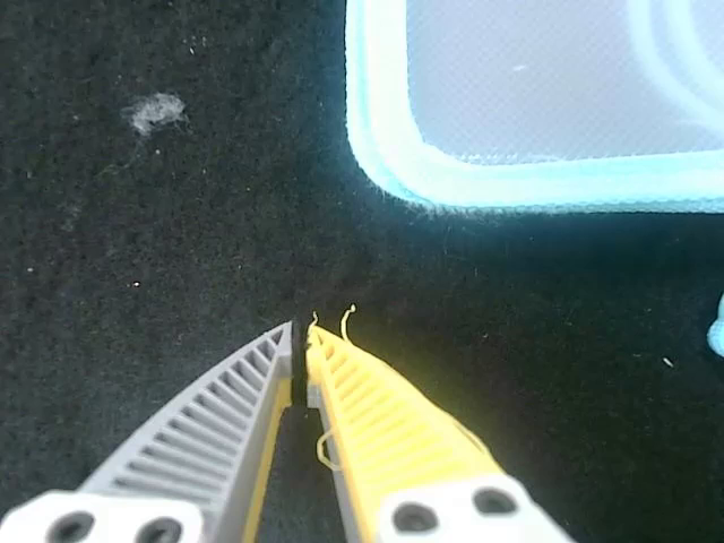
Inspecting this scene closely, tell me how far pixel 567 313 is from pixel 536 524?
85 mm

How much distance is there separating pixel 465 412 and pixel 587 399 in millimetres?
34

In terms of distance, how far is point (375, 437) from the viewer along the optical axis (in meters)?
0.095

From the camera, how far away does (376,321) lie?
14.8 centimetres

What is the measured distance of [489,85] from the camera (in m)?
0.151

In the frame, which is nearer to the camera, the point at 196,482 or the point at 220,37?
the point at 196,482

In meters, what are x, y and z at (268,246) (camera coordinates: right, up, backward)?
(-0.024, 0.006, -0.152)

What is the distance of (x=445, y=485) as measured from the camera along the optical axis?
7.8 cm

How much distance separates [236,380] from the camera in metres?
0.109

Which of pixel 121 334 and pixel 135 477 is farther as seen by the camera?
pixel 121 334

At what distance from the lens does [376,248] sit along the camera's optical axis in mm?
150

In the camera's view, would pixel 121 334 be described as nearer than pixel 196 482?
No

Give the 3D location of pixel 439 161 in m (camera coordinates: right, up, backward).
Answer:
(0.024, 0.027, -0.134)

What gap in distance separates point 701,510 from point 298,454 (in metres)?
0.113

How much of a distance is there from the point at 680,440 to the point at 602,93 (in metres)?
0.100

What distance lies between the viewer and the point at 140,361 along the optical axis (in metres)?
0.150

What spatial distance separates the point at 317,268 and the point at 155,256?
0.048 metres

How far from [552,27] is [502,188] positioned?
2.30 inches

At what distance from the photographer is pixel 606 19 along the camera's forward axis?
15.1cm

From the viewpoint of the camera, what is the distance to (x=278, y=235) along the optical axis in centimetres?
15.2

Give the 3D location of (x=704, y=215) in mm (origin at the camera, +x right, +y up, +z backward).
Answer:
(101, 14, -147)
